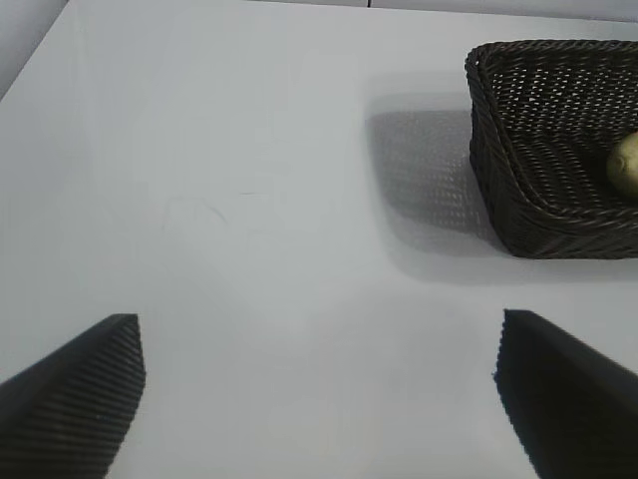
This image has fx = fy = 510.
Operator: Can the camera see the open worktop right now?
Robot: yep
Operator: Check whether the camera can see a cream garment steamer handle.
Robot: nope
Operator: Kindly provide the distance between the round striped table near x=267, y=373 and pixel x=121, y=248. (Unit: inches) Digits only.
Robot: not in view
